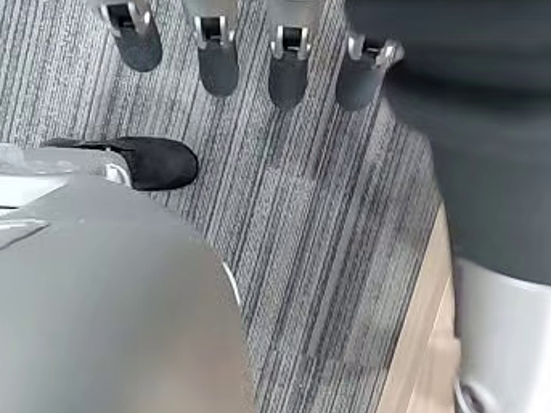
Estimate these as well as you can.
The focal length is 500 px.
How far are the point at x=102, y=363 and the point at x=79, y=233 from each other?
A. 0.011 metres
B. 0.051 metres
C. 0.023 metres
D. 0.111 metres
B
How much more distant from the viewpoint is the point at x=37, y=32 than the point at x=102, y=363?
A. 0.436 metres
B. 0.218 metres
C. 0.109 metres
A
the depth at the point at x=79, y=233?
A. 0.807 metres
B. 0.445 metres
C. 0.246 metres
D. 0.135 metres
D
So how much further back is the point at x=288, y=327 than the point at x=208, y=301, then?
A. 2.194 metres
B. 0.542 metres
C. 1.090 metres
B
